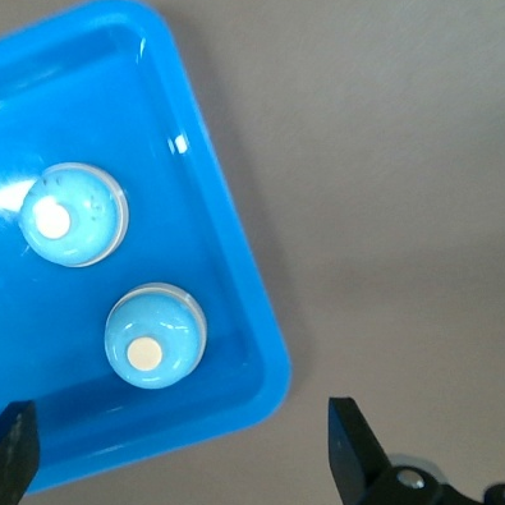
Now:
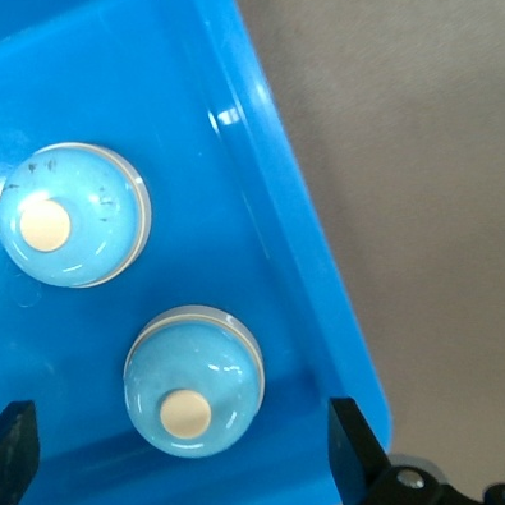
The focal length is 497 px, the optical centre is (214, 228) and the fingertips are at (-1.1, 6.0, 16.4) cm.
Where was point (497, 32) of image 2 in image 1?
[375, 94]
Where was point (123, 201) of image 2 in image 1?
[107, 206]
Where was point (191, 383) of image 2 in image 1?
[150, 334]
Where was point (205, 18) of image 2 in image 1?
[164, 84]
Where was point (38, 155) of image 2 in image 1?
[50, 173]
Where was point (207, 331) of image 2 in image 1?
[163, 300]
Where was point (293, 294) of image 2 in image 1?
[226, 276]
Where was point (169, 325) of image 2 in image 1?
[138, 295]
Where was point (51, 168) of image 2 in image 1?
[58, 182]
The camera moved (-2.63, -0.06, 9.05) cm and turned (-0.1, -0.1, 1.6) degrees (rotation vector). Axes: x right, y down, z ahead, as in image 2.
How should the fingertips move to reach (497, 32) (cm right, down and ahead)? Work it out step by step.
Same point in image 1: (375, 94)
Lens distortion: small
Without the rotation = (375, 94) rotated by (0.1, 0.1, -1.6) degrees = (372, 89)
Parallax in x = 372 − 497 = -125 px
Pixels from centre = 372 − 214 = 158 px
Depth = (focal length × move right − pixels from centre × move ahead) ÷ parallax = (497 × (-2.63) − 158 × 9.05) ÷ (-125) = (-1307.11 − 1429.9) ÷ (-125) = -2737.01 ÷ (-125) = 21.9 cm
Right of the camera = (x − centre x) × depth ÷ focal length = (497 − 214) × 21.9 ÷ 497 = 12.5 cm
Down from the camera = (y − centre y) × depth ÷ focal length = (32 − 228) × 21.9 ÷ 497 = -8.6 cm
From the fingertips = (right, down, depth) − fingertips = (12.5, -8.6, 21.9) − (-1.1, 6.0, 16.4) = (13.6, -14.6, 5.5) cm
Between the fingers? no
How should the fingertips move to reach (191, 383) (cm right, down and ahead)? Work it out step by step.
Same point in image 1: (150, 334)
Lens distortion: small
Without the rotation = (150, 334) rotated by (0.1, 0.1, -1.6) degrees = (154, 335)
Parallax in y = 335 − 383 = -48 px
Pixels from centre = 335 − 228 = 107 px
Depth = (focal length × move down − pixels from centre × move ahead) ÷ parallax = (497 × (-0.06) − 107 × 9.05) ÷ (-48) = (-29.82 − 968.35) ÷ (-48) = -998.17 ÷ (-48) = 20.8 cm
Right of the camera = (x − centre x) × depth ÷ focal length = (191 − 214) × 20.8 ÷ 497 = -1.0 cm
Down from the camera = (y − centre y) × depth ÷ focal length = (383 − 228) × 20.8 ÷ 497 = 6.5 cm
From the fingertips = (right, down, depth) − fingertips = (-1.0, 6.5, 20.8) − (-1.1, 6.0, 16.4) = (0.1, 0.5, 4.4) cm
Between the fingers? no
